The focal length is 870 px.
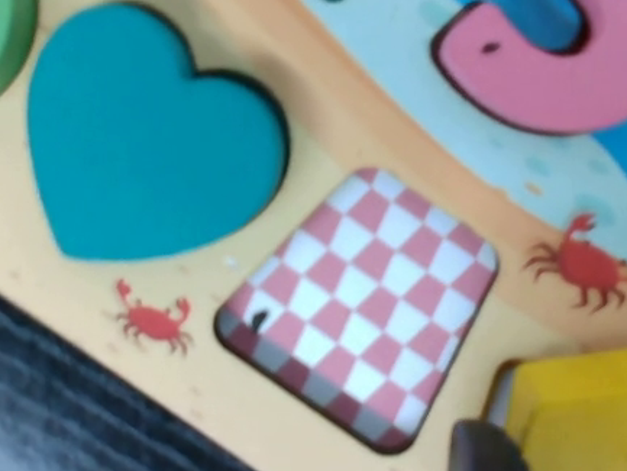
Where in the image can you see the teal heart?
(145, 131)

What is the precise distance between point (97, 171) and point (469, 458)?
5.9 centimetres

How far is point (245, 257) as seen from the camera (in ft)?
0.41

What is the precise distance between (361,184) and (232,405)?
0.04 meters

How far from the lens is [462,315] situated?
126 millimetres

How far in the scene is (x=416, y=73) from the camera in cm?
11.8

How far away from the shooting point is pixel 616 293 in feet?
0.41

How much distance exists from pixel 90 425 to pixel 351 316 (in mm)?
42

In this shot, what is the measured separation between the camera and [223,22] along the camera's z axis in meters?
0.12

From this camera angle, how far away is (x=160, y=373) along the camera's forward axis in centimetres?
12.6

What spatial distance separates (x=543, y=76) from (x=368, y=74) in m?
0.02

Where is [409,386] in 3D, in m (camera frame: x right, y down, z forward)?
(0.014, 0.022, 0.127)

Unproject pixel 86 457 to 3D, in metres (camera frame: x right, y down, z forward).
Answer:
(-0.034, 0.033, 0.129)

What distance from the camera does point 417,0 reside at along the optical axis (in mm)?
114

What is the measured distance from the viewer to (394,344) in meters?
0.13
